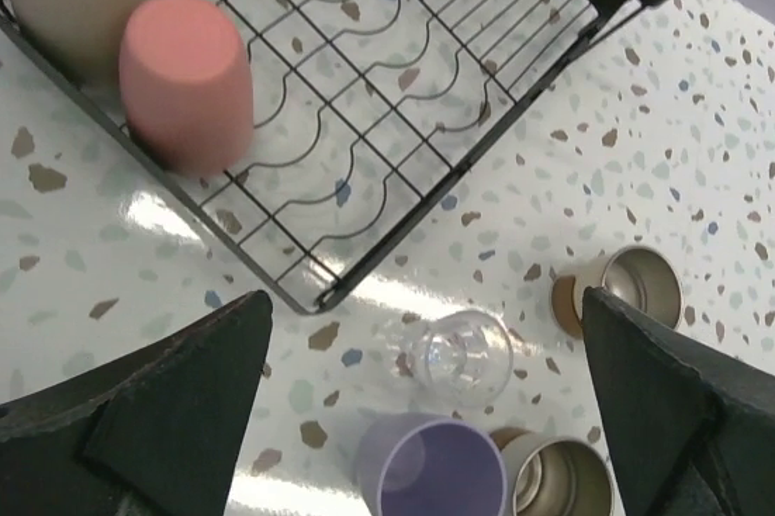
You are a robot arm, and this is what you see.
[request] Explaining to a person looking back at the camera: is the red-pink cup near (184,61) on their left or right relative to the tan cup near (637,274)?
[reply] right
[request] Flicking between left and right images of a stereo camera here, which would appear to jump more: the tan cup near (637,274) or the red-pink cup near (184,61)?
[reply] the red-pink cup
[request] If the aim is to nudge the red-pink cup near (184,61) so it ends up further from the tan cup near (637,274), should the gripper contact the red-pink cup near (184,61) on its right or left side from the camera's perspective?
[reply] right
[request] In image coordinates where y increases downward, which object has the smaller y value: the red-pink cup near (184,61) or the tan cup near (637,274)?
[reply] the red-pink cup
